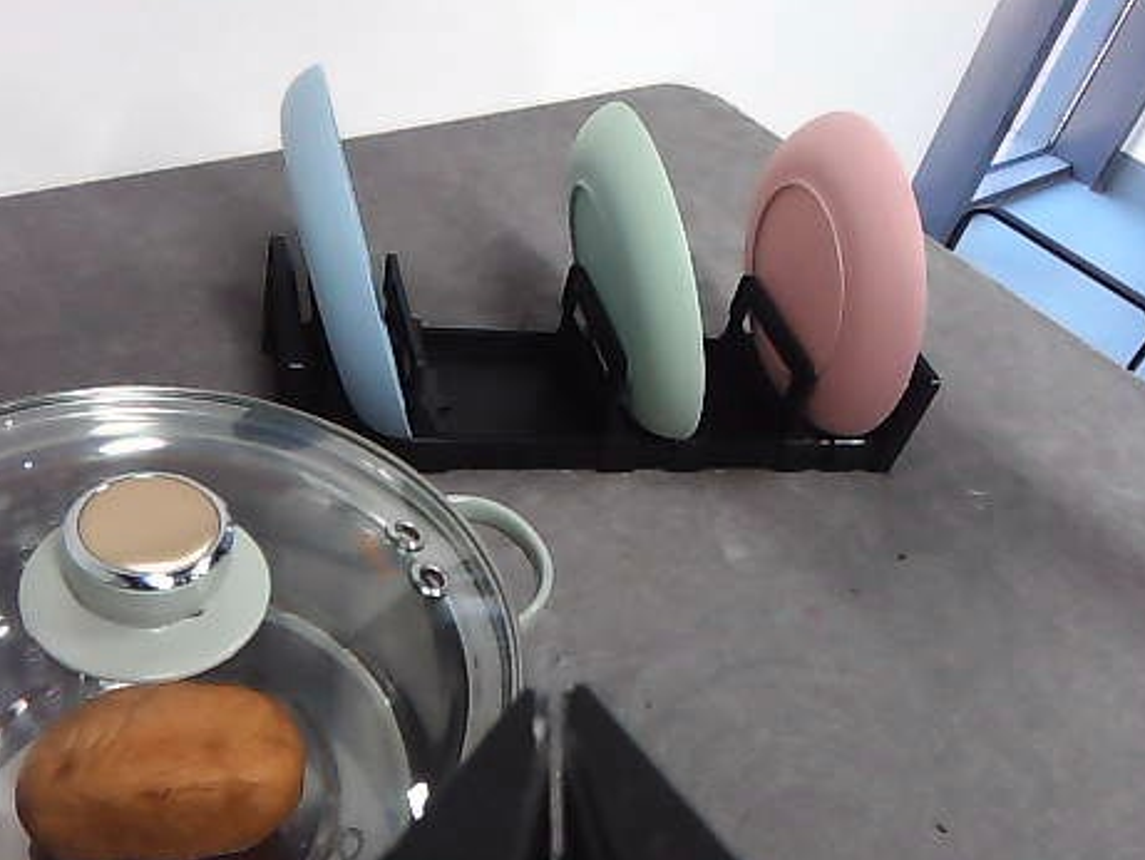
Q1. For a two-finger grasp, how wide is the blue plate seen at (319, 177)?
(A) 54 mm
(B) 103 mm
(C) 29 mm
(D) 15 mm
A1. C

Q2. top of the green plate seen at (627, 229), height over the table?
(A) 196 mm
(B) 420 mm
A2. A

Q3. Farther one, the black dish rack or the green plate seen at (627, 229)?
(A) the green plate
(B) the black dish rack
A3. B

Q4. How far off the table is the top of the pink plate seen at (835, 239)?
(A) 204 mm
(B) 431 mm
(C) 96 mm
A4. A

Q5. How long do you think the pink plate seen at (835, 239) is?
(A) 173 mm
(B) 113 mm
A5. A

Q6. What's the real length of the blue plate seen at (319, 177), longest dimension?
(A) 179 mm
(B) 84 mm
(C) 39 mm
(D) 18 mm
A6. A

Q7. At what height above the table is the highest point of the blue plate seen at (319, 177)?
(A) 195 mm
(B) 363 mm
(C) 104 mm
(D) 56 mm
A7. A

